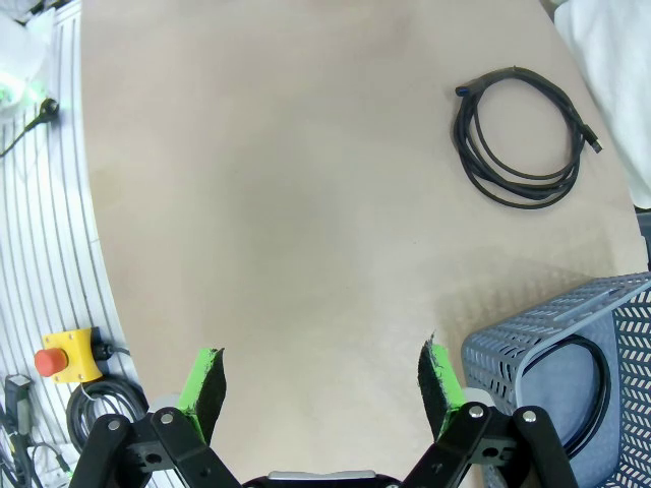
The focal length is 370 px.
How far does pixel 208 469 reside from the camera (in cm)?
7.1

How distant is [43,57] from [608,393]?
1.021m

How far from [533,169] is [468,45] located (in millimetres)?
157

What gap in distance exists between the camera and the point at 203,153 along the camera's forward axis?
0.332 m

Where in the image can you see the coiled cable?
(521,137)

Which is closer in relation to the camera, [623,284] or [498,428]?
[498,428]

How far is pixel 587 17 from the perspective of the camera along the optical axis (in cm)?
30.8

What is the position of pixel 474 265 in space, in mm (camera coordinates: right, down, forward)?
(142, 13, 331)

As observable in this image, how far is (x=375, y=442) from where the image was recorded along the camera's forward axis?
31.9 centimetres

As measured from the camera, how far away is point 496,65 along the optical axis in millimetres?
345

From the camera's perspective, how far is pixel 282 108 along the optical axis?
336 mm

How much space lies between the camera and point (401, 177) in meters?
0.334

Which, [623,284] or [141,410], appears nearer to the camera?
[623,284]

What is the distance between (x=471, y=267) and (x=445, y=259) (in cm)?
2.8

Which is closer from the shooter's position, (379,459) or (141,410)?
(379,459)

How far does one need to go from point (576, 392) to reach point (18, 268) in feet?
2.680

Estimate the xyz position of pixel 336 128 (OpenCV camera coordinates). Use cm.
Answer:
(1.0, -11.8, 33.6)

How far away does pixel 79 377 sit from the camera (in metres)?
0.399
